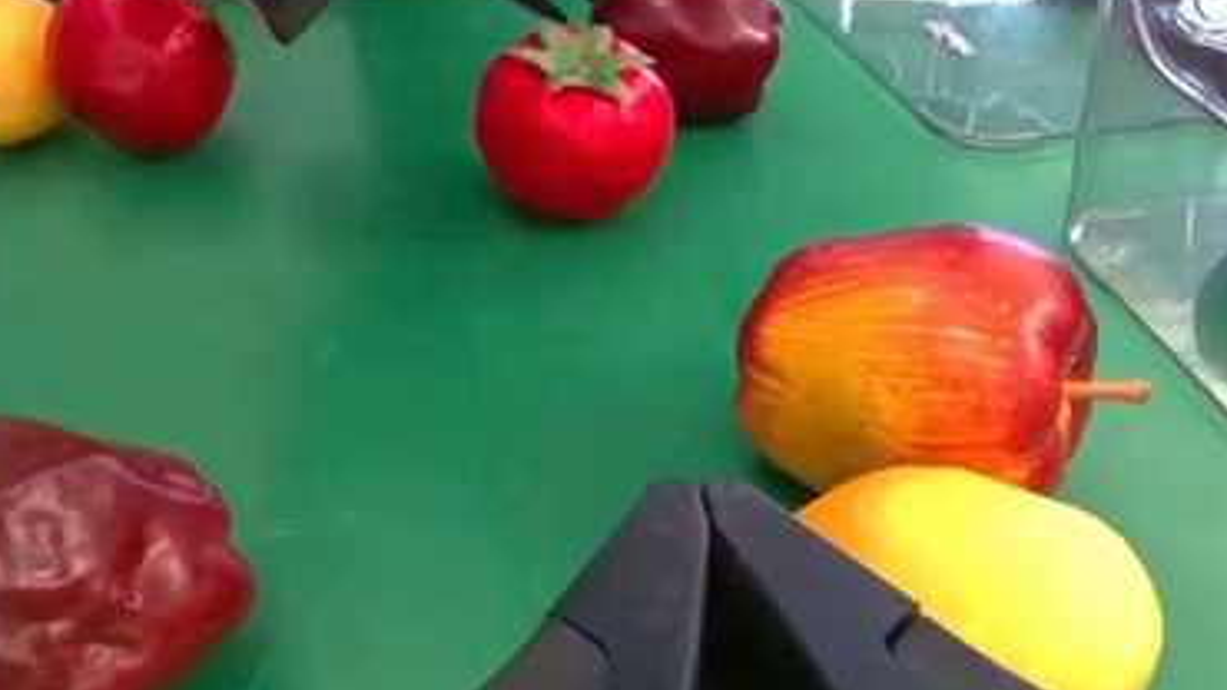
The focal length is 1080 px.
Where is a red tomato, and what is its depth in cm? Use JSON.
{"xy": [575, 107], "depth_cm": 36.8}
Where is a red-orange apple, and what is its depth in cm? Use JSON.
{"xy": [913, 326], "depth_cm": 24.5}
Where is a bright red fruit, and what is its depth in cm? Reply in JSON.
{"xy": [140, 51], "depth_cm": 39.9}
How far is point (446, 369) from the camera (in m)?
0.33
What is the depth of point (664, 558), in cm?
8.4
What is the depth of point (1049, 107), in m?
0.43
